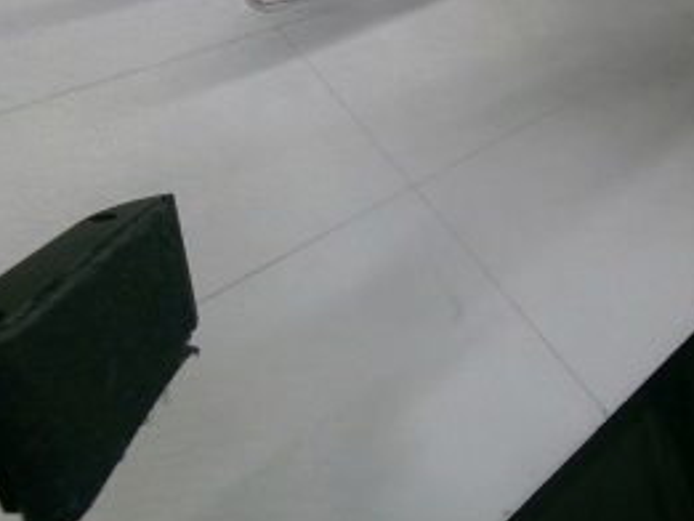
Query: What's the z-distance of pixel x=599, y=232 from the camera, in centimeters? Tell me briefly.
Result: The distance from the camera to pixel x=599, y=232 is 22.1 centimeters.
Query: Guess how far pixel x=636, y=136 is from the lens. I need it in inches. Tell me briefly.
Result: The range from the camera to pixel x=636, y=136 is 9.9 inches.
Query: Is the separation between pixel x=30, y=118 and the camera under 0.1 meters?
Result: no
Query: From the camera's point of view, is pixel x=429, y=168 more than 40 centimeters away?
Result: no
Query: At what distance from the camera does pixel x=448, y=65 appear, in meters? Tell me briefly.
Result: Seen from the camera, pixel x=448, y=65 lies at a depth of 0.253 meters.
